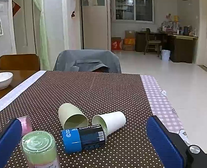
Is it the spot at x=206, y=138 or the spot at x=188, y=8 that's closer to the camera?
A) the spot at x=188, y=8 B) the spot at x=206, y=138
B
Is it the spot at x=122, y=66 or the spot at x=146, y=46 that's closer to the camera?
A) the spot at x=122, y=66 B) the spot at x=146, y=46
A
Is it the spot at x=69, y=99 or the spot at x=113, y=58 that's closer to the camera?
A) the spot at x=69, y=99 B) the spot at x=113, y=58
A
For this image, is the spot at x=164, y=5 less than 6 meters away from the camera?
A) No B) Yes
B
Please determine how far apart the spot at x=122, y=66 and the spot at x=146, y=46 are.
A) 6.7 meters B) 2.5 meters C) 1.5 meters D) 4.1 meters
C
